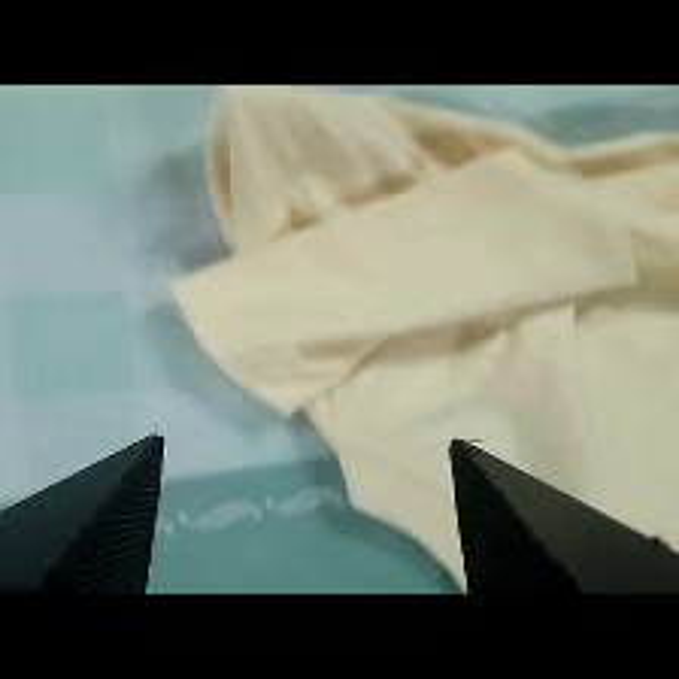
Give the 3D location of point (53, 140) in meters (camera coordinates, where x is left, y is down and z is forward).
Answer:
(0.091, -0.073, 0.253)

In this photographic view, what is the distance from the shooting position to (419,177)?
0.296 metres

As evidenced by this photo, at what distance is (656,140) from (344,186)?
0.528 feet

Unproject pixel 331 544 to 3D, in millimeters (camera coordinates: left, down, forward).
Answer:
(-6, 78, 294)

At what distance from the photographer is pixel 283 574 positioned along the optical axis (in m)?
0.287

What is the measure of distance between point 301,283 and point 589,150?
0.495 feet

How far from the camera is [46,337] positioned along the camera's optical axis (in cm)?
25.1

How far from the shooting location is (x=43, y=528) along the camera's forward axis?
0.082 m

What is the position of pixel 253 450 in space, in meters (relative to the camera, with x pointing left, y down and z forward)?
(0.024, 0.038, 0.279)

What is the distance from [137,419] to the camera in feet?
0.863

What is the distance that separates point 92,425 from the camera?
0.844ft

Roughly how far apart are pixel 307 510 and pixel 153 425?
71mm

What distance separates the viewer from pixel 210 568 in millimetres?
275

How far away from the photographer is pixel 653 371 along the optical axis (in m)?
0.338

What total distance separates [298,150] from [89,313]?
0.323 ft

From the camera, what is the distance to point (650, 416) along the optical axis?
1.104 feet

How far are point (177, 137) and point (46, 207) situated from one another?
2.11 inches

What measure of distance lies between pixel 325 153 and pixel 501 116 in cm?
9.1
